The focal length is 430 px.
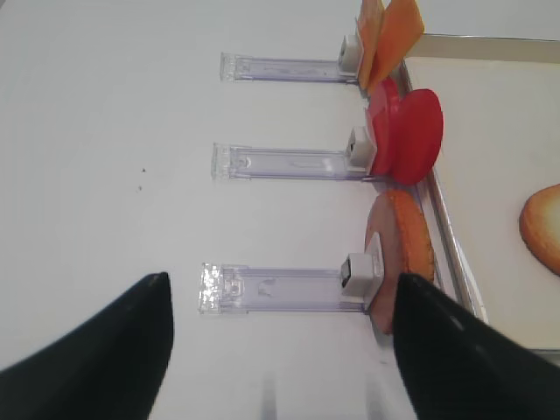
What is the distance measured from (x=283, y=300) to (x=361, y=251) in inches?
3.14

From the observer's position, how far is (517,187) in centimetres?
39.4

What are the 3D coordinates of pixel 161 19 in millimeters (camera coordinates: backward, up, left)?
(-550, 217, 152)

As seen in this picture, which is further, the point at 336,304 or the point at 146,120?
the point at 146,120

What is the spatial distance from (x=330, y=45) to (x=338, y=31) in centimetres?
3.2

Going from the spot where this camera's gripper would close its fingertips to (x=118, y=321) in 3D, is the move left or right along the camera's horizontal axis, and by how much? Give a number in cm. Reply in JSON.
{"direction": "left", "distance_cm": 3.4}

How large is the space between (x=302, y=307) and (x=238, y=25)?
0.376 meters

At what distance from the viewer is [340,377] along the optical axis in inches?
11.77

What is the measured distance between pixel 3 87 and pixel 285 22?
0.338m

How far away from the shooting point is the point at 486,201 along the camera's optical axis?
1.265 ft

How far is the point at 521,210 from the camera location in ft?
1.231

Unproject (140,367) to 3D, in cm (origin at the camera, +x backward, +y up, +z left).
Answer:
(-9.6, -3.9, 3.1)

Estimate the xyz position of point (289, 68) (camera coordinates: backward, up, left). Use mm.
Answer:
(-501, 142, -10)

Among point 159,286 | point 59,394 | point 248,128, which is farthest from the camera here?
point 248,128

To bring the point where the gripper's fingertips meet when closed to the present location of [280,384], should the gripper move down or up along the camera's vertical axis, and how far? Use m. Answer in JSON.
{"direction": "down", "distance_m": 0.106}

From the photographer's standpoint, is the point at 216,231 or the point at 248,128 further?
the point at 248,128

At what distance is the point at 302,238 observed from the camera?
367 mm

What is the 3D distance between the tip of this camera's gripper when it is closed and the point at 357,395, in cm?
21.0

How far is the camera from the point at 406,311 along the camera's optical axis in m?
0.109

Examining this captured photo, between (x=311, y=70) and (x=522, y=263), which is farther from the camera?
(x=311, y=70)

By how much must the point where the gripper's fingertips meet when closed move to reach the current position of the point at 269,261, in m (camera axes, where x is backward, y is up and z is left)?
(-0.233, -0.031, 0.010)

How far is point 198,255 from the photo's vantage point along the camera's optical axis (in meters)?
0.358

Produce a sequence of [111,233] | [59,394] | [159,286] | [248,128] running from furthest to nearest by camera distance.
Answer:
[248,128] → [111,233] → [159,286] → [59,394]

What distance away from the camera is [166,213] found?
38.2cm

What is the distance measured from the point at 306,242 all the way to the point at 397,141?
0.115m

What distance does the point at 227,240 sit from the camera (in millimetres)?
366

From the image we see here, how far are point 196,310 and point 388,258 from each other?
0.499 ft
